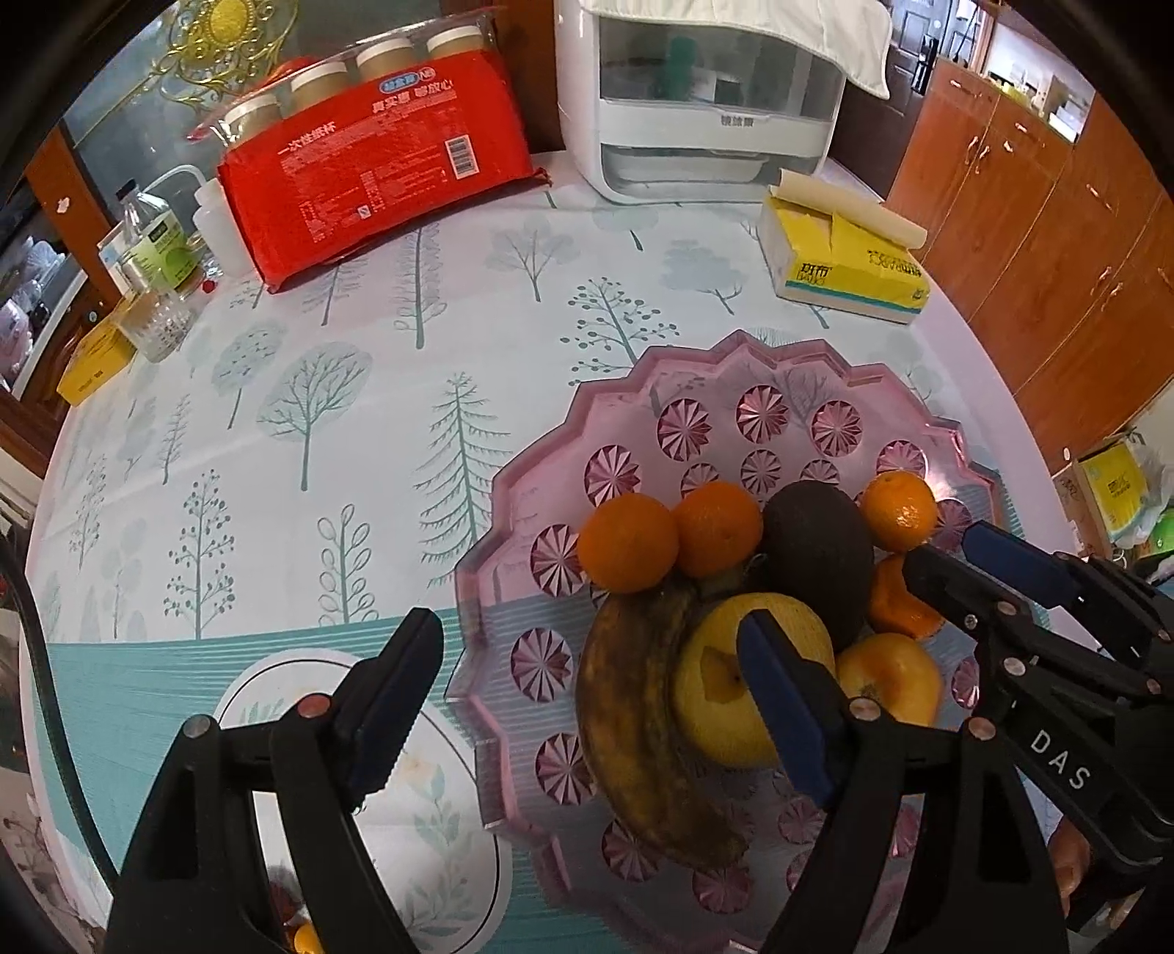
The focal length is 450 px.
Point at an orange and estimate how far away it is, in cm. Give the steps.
Location: (629, 534)
Edge pixels: (579, 561), (675, 527)
Apparent size = √((675 − 579)² + (561 − 527)²) = 102 px
True size ≈ 3.8 cm
Depth = focal length × true size ÷ apparent size = 450 × 3.8 ÷ 102 = 16.8 cm
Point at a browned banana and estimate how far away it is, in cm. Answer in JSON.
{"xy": [629, 650], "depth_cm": 15.6}
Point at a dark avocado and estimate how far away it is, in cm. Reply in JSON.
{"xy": [817, 541], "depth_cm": 17.1}
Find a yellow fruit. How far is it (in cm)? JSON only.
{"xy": [715, 710], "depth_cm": 14.4}
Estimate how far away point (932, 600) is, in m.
0.115
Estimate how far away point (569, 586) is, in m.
0.182
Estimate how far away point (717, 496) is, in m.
0.179
